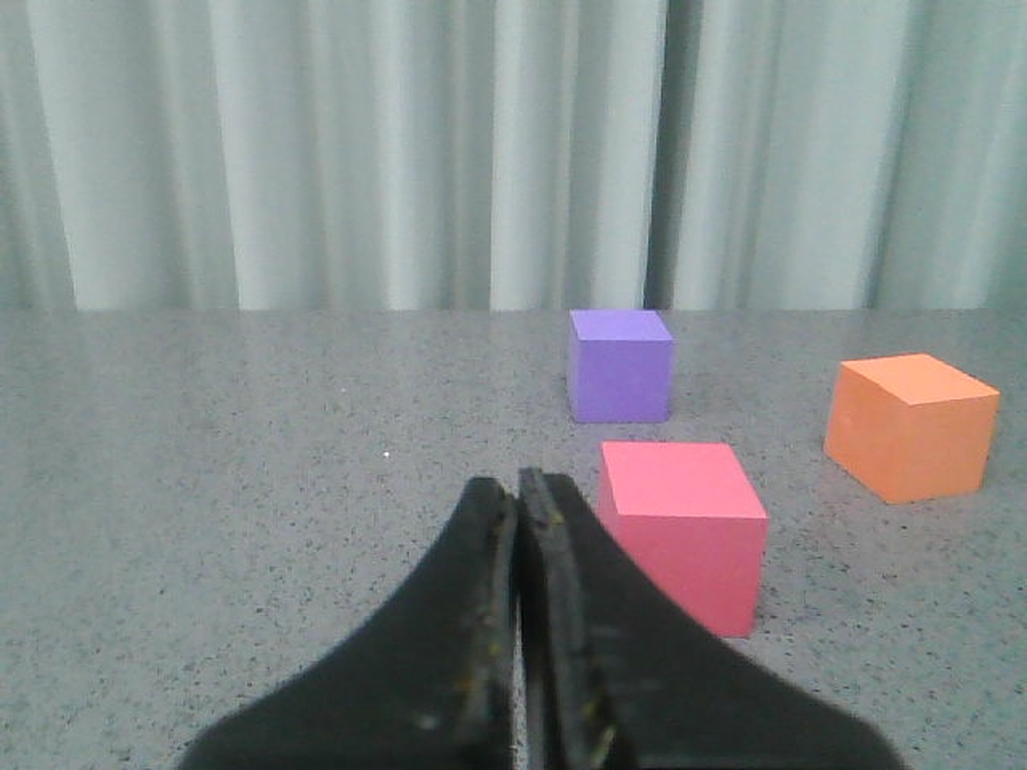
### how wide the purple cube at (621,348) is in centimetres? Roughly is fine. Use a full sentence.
Side to side, the width of the purple cube at (621,348) is about 7 cm.

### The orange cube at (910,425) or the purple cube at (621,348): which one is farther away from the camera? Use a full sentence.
In terms of distance to the camera, between the orange cube at (910,425) and the purple cube at (621,348) the larger belongs to the purple cube.

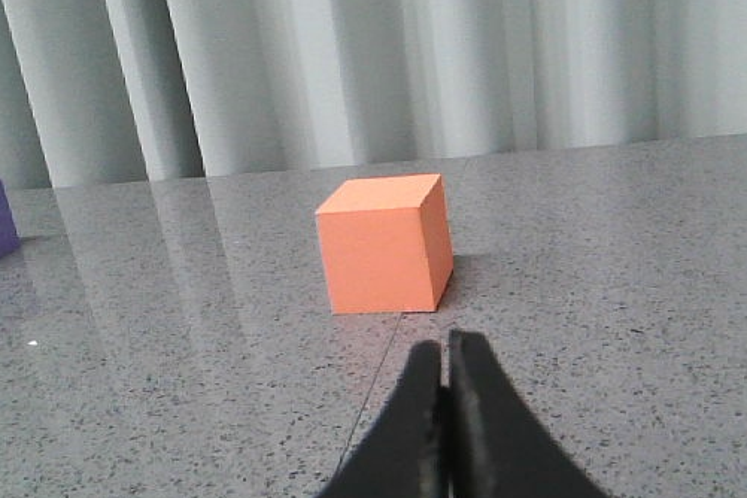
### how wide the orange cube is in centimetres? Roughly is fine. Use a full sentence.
Side to side, the width of the orange cube is about 8 cm.

